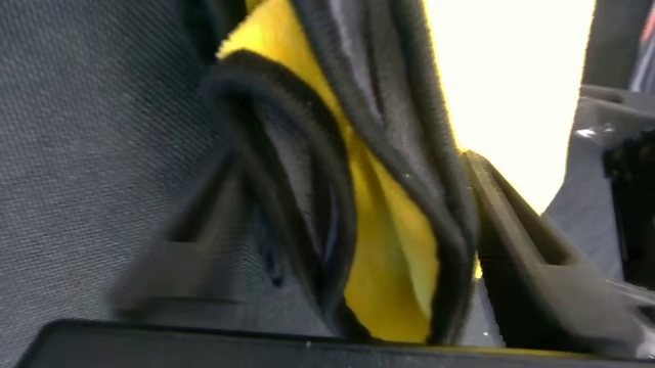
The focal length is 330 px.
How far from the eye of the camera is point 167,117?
105mm

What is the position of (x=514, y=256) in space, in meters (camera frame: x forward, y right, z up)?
(0.086, 0.051, -0.019)

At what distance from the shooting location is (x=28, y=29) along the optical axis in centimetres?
8.3

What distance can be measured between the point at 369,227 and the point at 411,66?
0.175 ft

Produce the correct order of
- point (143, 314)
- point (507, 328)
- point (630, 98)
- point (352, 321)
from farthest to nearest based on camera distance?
point (630, 98), point (352, 321), point (507, 328), point (143, 314)

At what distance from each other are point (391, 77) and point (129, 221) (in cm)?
9.6

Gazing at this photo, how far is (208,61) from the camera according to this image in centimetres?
10.3

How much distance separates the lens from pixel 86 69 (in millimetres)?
91

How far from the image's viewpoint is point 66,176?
0.098 metres

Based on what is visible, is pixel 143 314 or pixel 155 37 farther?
pixel 155 37

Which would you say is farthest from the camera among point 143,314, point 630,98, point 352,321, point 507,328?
point 630,98

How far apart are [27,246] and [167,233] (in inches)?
2.10

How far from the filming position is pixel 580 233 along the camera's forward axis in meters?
0.292

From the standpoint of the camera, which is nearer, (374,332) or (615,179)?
(374,332)

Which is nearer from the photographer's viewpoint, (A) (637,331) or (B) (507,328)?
(A) (637,331)

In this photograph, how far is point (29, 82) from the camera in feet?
0.285

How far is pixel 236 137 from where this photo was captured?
98 mm

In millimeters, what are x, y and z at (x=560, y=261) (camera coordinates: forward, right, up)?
(84, 62, -20)

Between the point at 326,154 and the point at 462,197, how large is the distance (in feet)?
0.138

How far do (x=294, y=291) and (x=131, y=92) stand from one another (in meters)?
0.113

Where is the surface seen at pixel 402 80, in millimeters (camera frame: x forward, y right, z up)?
(81, 20, 25)

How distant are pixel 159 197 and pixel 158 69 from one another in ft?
0.140

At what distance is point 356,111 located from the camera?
0.081 meters
